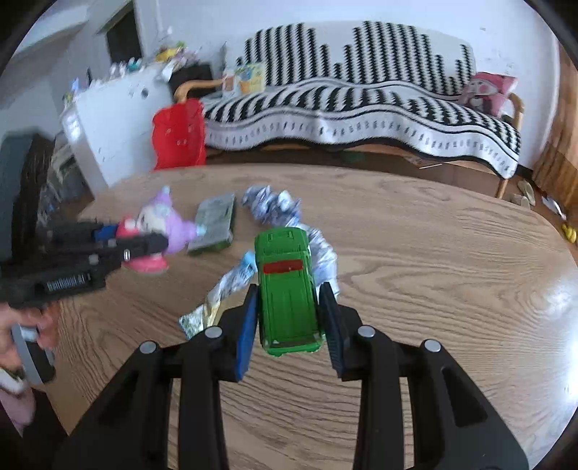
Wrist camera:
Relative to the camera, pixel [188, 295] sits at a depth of 21.5 centimetres.
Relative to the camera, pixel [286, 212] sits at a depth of 25.1 centimetres.
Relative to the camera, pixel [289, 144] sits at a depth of 84.6 centimetres.
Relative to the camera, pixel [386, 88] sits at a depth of 93.5 centimetres.
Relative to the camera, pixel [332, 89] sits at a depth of 79.7 centimetres.
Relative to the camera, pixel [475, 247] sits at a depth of 20.3 centimetres.
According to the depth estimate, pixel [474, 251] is 20.0 centimetres from the camera.
